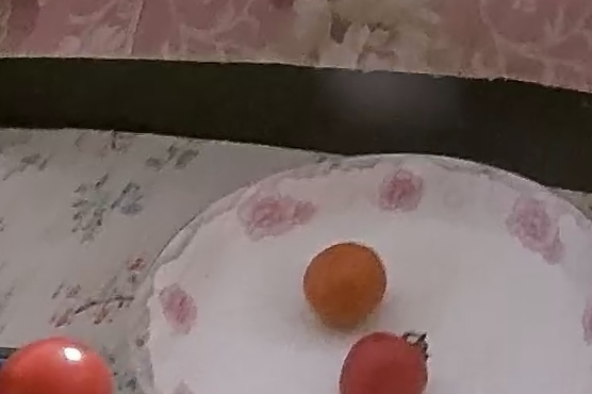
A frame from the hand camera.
Prompt: If you faced the camera, which of your ears, left or right, would be farther from the red tomato located at x=55, y=378?
Response: left

Prompt: Would you be wrong to say the red tomato located at x=55, y=378 is in neither the centre nor the right of the picture?
Response: no

Prompt: If they were matching objects, which would take up fewer pixels in this wrist-camera shot, the red tomato located at x=55, y=378 or the brown fruit located at x=345, y=281?
Response: the brown fruit

